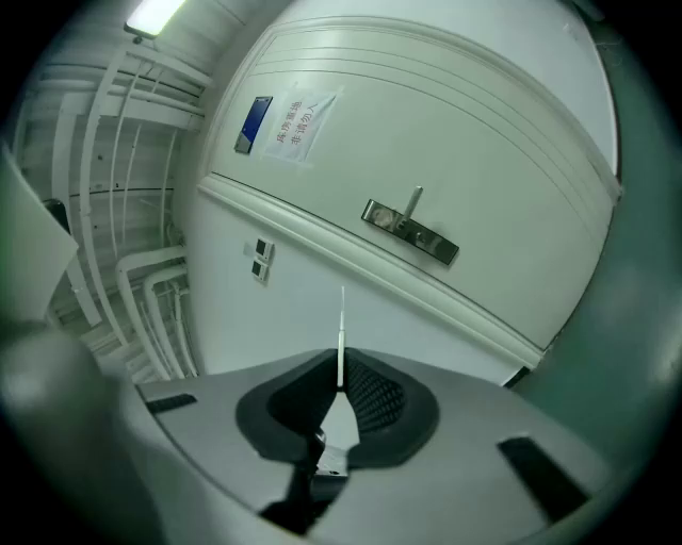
direct distance pixel x=388, y=274–pixel x=311, y=194 (centimetres): 38.7
depth at pixel x=311, y=194 (centimetres): 53.6
depth to pixel x=474, y=281 (centimetres): 45.9
lens-to-pixel x=390, y=335 distance (centimetres): 59.7
distance from camera to pixel x=293, y=131 (centimetres): 47.9
depth to pixel x=229, y=166 (centimetres): 59.6
pixel x=391, y=256 depth value (centimetres): 52.2
pixel x=388, y=274 depth (from camera) (centimetres): 52.4
